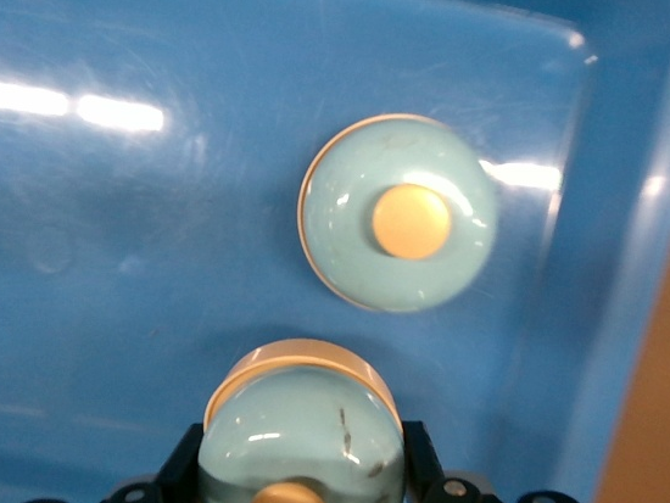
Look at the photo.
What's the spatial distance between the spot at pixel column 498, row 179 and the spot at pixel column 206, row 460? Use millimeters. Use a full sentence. As the crow flies, the spot at pixel column 498, row 179 to the spot at pixel column 206, row 460 is 129mm.
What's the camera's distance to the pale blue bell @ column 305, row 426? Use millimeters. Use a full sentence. The pale blue bell @ column 305, row 426 appears at a camera distance of 118mm.
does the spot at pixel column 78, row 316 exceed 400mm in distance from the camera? No
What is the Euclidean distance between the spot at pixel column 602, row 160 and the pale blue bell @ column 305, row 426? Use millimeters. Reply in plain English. Straight-line distance, the spot at pixel column 602, row 160 to the pale blue bell @ column 305, row 426: 123mm.
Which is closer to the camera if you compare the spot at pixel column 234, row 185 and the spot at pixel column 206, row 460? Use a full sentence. Comparing the spot at pixel column 234, row 185 with the spot at pixel column 206, row 460, the nearer to the camera is the spot at pixel column 206, row 460.
